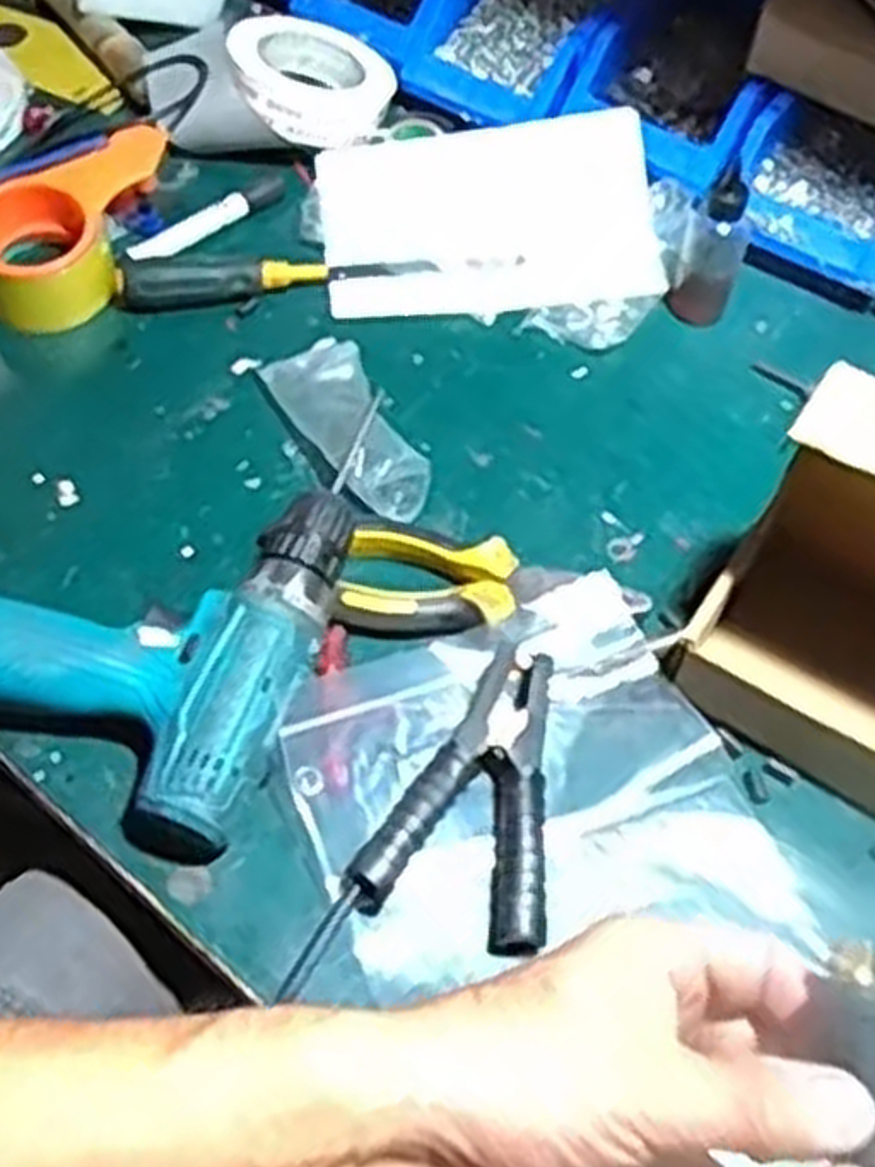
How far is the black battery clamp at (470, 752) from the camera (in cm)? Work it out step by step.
Edges: (502, 641), (502, 959)
Actual span ~ 14.6 cm
Span in the image = 959 - 641 = 318 px
Focal length ~ 1310 px
Depth = focal length * actual span / span in the image = 1310 * 14.6 / 318 = 60.1 cm
